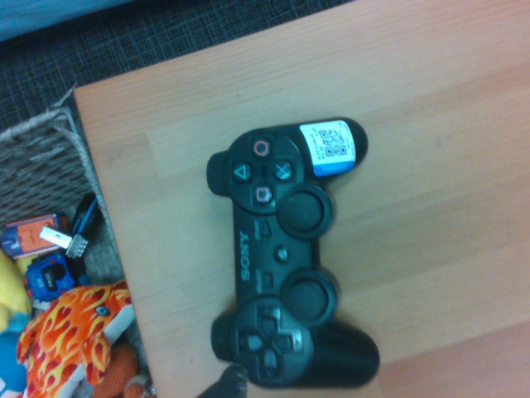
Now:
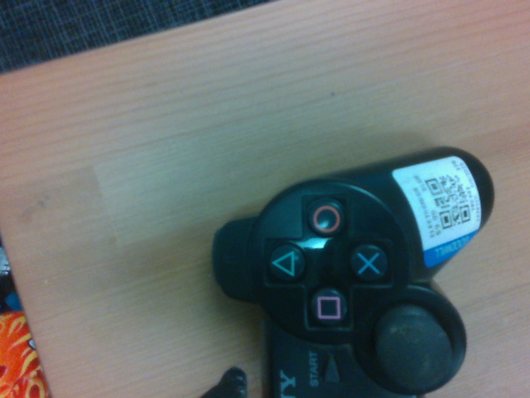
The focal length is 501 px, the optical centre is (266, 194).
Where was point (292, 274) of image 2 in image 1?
[244, 177]
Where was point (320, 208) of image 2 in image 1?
[257, 142]
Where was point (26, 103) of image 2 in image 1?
[111, 99]
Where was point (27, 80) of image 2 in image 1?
[111, 87]
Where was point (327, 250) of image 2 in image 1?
[262, 165]
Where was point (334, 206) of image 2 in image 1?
[264, 141]
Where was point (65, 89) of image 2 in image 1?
[131, 91]
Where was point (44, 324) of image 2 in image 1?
[118, 220]
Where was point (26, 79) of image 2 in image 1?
[110, 87]
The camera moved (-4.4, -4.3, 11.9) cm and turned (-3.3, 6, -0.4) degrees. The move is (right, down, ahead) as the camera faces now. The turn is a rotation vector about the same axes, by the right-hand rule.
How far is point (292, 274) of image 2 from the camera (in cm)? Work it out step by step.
In image 1: (244, 177)
Lens distortion: small
With the camera's turn undone = (244, 177) rotated by (3.3, -6, 0.4) degrees = (191, 147)
Shift in y = 147 - 274 = -127 px
Pixels from centre = 147 - 194 = -47 px
Depth = (focal length * move down - pixels from centre * move ahead) / shift = (501 * (-4.3) - (-47) * 11.9) / (-127) = (-2154.3 - (-559.3)) / (-127) = -1595 / (-127) = 12.6 cm
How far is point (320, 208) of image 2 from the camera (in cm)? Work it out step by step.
In image 1: (257, 142)
Lens distortion: small
With the camera's turn undone = (257, 142) rotated by (3.3, -6, 0.4) degrees = (204, 112)
Shift in x = 204 - 320 = -116 px
Pixels from centre = 204 - 266 = -62 px
Depth = (focal length * move right - pixels from centre * move ahead) / shift = (501 * (-4.4) - (-62) * 11.9) / (-116) = (-2204.4 - (-737.8)) / (-116) = -1466.6 / (-116) = 12.6 cm
